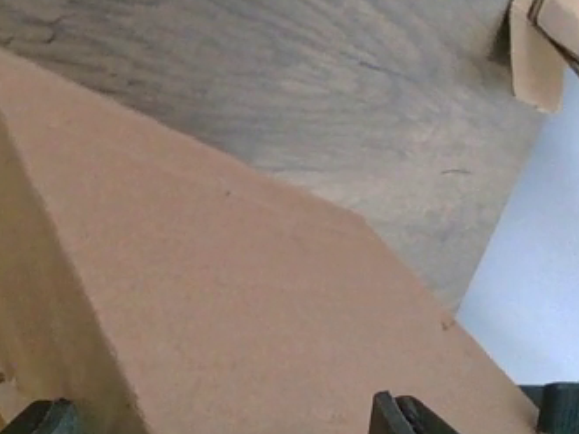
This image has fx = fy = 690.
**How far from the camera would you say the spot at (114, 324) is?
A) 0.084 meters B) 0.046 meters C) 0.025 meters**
A

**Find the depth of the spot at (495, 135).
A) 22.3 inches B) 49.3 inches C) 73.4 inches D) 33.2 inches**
A

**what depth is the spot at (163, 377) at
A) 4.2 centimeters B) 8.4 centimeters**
B

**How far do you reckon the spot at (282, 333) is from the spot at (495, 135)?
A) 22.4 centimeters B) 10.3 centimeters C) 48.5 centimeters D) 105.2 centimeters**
C

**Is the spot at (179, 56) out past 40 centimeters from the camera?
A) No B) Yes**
A

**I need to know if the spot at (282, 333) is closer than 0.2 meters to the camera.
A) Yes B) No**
A

